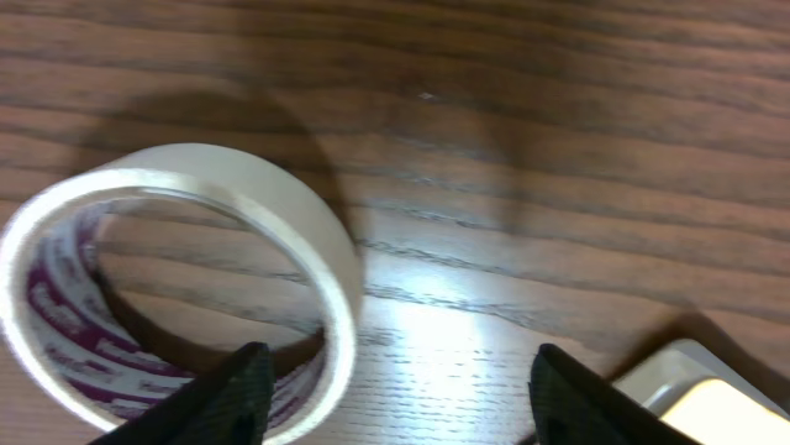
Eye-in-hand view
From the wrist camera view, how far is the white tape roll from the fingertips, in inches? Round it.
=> 4
